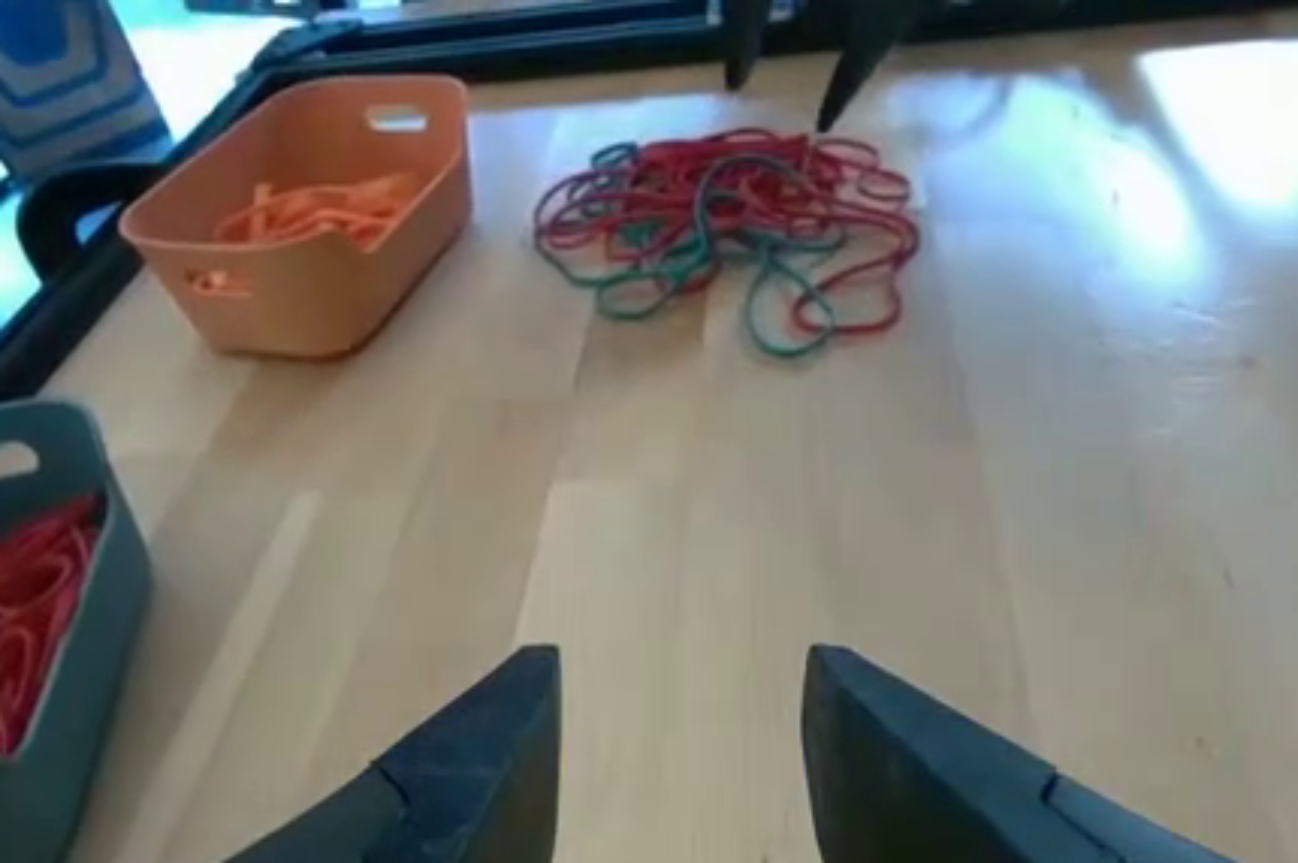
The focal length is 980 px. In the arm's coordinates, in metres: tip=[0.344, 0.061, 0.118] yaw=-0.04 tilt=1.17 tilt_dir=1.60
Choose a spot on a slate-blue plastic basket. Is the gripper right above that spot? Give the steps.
Slate-blue plastic basket: pixel (79, 617)
Spot straight below the gripper: below the image
Gap right in the image ≈ -0.169 m
Gap up in the image ≈ 0.107 m
Image right, in the arm's axes = (cos(yaw), sin(yaw)) = (cos(-0.04), sin(-0.04)) = (0.999, -0.040)
Image up, in the arm's axes = (-sin(yaw), cos(yaw)) = (0.040, 0.999)
Move = gap right × image right + gap up × image up = -0.169 × (0.999, -0.040) + 0.107 × (0.040, 0.999) = (-0.165, 0.114) m
Target = tip + move = (0.344, 0.061) + (-0.165, 0.114) = (0.179, 0.175) m
Length of the move = √((-0.165)² + 0.114²) = 0.201 m
Lined up (within 0.02 m)? 0.201 ≥ 0.02, so no
